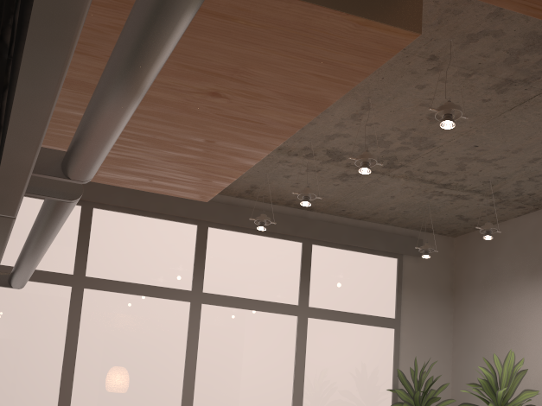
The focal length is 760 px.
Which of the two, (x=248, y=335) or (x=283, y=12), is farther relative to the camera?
(x=248, y=335)

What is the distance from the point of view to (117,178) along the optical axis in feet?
13.3

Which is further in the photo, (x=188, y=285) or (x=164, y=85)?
(x=188, y=285)

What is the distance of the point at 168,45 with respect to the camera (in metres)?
0.34

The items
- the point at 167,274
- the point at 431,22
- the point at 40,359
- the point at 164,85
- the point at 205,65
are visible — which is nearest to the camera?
the point at 205,65

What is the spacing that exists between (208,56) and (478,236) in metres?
5.30

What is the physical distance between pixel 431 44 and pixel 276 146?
3.87 ft

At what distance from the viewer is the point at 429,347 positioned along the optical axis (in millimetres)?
7346

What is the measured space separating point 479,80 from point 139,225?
10.5ft

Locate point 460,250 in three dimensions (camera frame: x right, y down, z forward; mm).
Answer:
(1876, 473, 7642)

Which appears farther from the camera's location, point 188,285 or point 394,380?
point 394,380

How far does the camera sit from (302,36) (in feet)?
8.20

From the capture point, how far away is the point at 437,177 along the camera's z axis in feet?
19.9

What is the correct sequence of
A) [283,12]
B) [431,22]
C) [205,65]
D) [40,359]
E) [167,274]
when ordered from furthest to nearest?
1. [167,274]
2. [40,359]
3. [431,22]
4. [205,65]
5. [283,12]

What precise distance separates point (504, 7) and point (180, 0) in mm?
2487

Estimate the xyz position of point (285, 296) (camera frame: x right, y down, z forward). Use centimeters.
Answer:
(13, 85, 688)

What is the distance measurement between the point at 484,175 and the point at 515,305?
1442 millimetres

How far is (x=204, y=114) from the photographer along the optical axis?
3.15 m

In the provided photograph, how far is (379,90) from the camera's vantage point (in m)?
4.64

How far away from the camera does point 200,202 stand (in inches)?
265

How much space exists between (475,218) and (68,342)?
3.78 metres

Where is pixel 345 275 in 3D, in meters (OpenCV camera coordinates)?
(0.70, 0.69, 7.17)

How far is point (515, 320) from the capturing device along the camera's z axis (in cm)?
669
